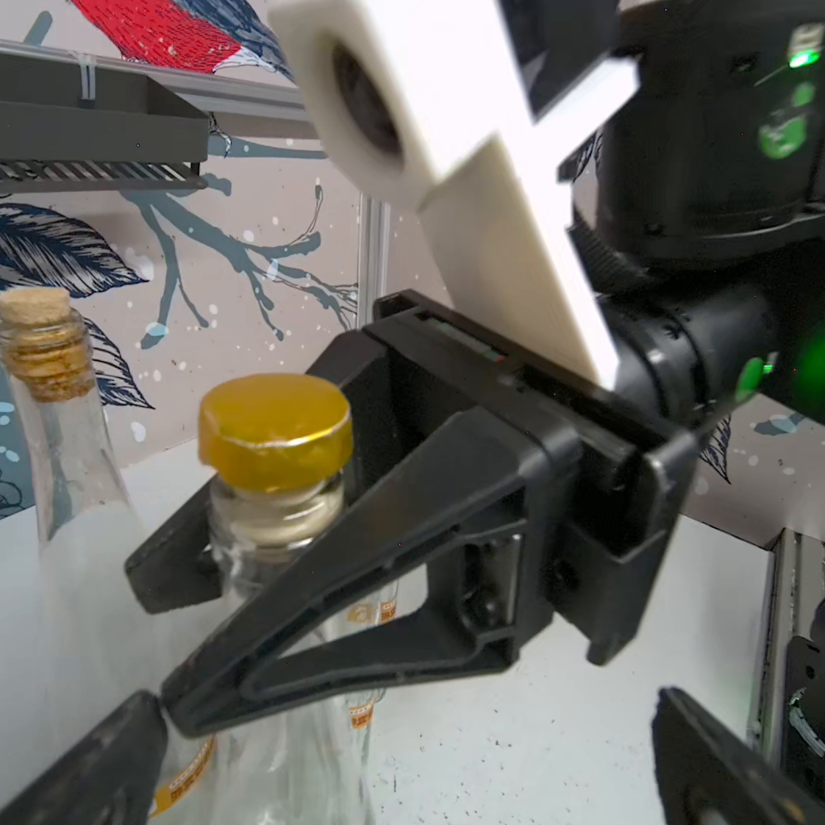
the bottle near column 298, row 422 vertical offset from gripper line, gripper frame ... up: 2 in
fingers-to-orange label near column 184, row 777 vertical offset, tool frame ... down: 7 in
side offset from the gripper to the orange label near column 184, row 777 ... left: 5 in
